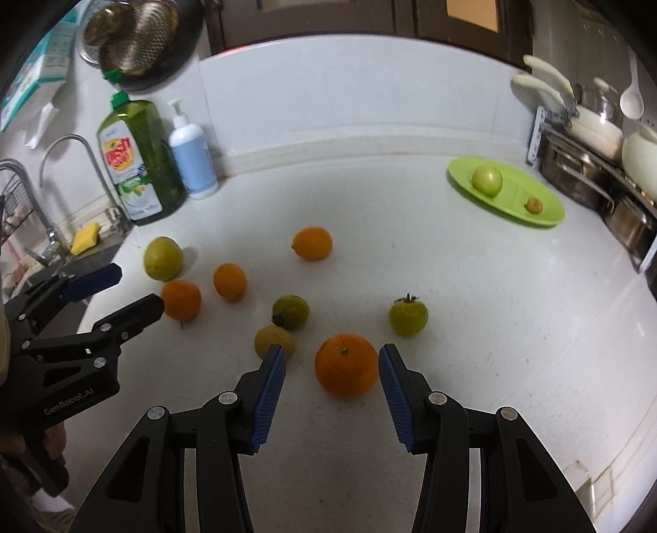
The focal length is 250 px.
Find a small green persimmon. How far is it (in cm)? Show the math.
Location: (408, 315)
Edge pixels: (390, 325), (426, 306)
Apparent span = sqrt((426 - 390)^2 + (325 - 306)^2) = 41 px
Physical span ≈ 3.0 cm
Depth = focal length * physical span / apparent span = 250 * 3.0 / 41 = 18.3 cm
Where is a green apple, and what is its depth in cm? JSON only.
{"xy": [486, 179], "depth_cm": 29.7}
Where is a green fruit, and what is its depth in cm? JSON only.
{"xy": [290, 312], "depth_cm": 18.5}
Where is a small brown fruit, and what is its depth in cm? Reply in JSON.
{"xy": [534, 204], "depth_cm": 27.8}
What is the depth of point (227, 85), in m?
0.32
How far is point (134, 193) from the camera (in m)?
0.31
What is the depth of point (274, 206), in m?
0.34
